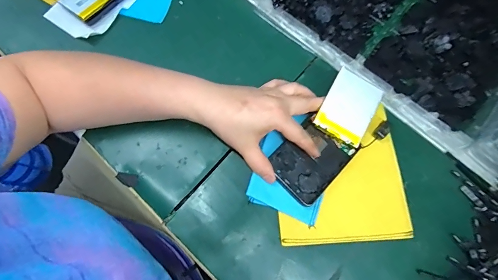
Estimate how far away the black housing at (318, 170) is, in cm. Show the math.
Edges: (329, 135), (284, 187)
Actual size ≈ 8.3 cm
Size in pixels = √((329 − 284)² + (187 − 135)²) = 69 px
Focal length ≈ 310 px
Depth = focal length × actual size / size in pixels = 310 × 8.3 / 69 = 37.3 cm
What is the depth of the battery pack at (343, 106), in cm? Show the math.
Edges: (363, 78), (332, 136)
Actual size ≈ 8.0 cm
Size in pixels = √((363 − 332)² + (136 − 78)²) = 66 px
Depth = focal length × actual size / size in pixels = 310 × 8.0 / 66 = 37.6 cm
